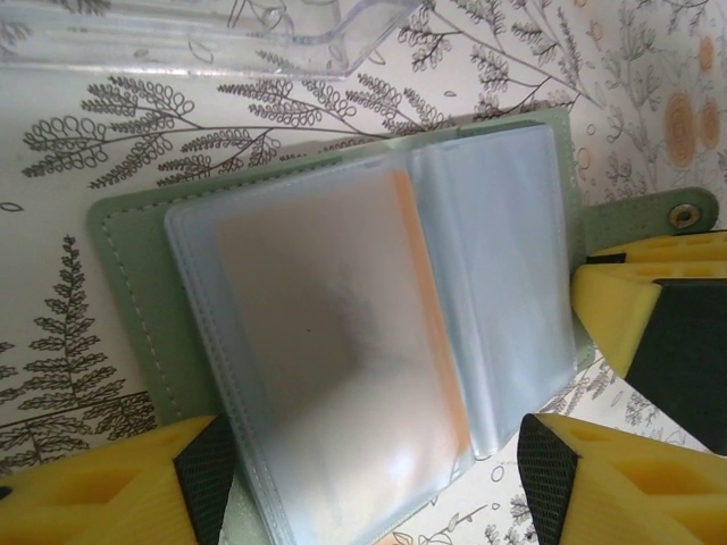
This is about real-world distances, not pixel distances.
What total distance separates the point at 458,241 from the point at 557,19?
0.352 feet

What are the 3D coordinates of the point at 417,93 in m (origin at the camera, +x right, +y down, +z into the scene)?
(0.015, -0.053, 0.130)

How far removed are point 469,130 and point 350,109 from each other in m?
0.043

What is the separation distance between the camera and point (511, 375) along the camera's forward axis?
0.144m

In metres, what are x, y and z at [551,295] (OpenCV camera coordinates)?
(0.065, 0.008, 0.156)

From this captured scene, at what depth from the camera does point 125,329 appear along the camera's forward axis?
3.53 inches

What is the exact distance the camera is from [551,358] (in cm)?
15.7

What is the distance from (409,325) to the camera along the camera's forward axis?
0.120m

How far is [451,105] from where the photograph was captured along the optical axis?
138 mm

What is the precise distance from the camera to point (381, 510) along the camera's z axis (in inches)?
4.61

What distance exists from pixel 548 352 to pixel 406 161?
0.285ft

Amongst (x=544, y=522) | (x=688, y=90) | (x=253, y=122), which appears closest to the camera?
(x=544, y=522)

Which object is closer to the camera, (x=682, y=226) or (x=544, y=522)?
(x=544, y=522)

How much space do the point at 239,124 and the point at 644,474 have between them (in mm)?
104

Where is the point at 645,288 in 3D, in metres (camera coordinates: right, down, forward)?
(0.085, 0.005, 0.134)

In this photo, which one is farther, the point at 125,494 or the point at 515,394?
the point at 515,394

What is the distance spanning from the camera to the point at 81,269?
0.085 metres

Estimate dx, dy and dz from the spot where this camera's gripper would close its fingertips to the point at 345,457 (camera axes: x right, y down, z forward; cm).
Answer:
(-0.7, 1.1, 1.6)

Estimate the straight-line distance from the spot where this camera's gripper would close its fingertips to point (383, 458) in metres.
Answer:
0.027

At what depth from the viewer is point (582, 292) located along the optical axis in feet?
0.536

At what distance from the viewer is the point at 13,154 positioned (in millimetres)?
78

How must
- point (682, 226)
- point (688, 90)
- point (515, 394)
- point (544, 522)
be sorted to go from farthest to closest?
point (688, 90), point (682, 226), point (515, 394), point (544, 522)

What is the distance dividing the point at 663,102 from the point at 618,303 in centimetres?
14.0

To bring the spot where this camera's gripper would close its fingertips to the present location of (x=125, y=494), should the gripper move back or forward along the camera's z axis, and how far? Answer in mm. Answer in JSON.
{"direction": "back", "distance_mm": 32}

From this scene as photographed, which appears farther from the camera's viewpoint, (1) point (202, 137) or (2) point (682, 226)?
(2) point (682, 226)

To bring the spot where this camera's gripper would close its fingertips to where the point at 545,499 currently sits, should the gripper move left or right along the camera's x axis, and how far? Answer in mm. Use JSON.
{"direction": "right", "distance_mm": 31}

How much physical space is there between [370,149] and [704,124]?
239mm
